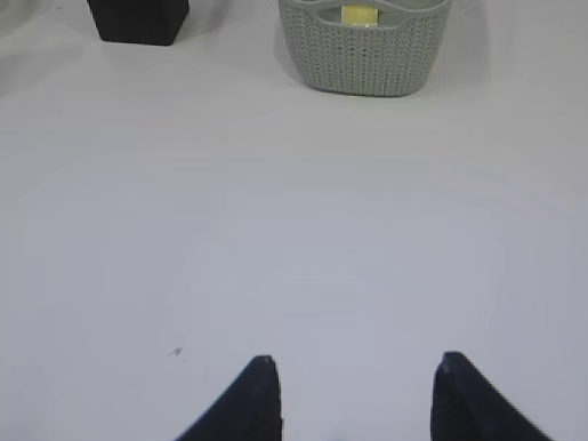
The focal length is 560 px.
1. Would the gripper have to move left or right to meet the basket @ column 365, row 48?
right
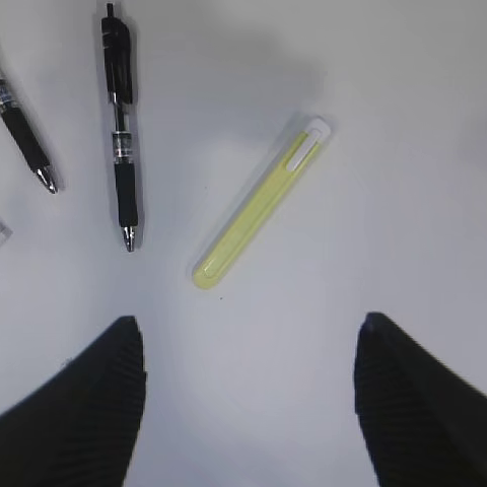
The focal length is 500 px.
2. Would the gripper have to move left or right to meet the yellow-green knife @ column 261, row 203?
right
